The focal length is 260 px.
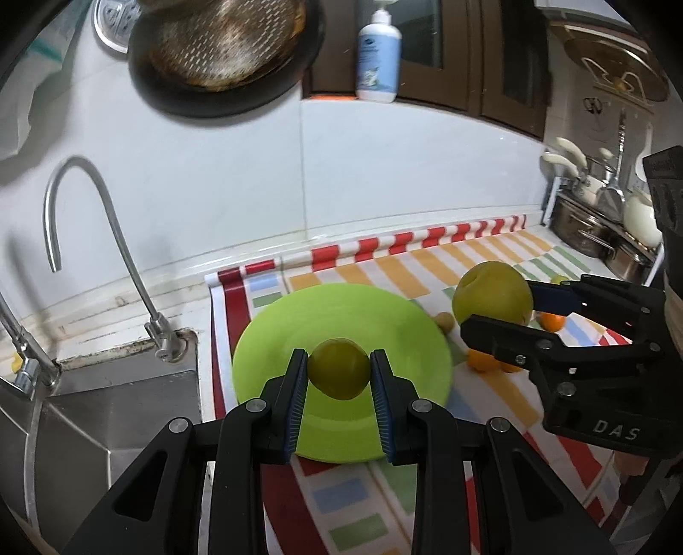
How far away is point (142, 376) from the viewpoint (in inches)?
10.06

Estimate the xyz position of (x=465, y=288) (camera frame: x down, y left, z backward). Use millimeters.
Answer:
(-1, -71, -134)

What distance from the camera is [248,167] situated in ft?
0.95

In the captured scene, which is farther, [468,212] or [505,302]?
[468,212]

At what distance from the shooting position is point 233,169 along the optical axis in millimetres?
284

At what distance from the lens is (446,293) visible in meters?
0.36

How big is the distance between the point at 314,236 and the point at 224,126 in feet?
0.69

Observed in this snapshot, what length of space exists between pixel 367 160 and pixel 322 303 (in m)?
0.21

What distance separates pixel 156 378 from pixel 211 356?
8.9 centimetres

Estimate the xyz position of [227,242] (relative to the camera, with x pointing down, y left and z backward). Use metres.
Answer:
(-0.067, 0.154, -0.339)

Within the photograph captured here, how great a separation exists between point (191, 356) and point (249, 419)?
0.27 meters

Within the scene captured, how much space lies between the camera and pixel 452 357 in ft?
0.89

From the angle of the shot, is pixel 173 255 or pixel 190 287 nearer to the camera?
pixel 173 255

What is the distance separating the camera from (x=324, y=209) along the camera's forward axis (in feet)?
1.22

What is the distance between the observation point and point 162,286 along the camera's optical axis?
31.8 centimetres

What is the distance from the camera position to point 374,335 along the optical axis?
0.29 m

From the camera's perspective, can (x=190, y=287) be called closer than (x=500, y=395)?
No

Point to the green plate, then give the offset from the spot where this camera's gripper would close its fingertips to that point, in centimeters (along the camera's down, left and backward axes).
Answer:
(273,342), offset (2.2, 7.0, -14.5)

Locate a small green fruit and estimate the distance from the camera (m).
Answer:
[340,375], 0.110 m
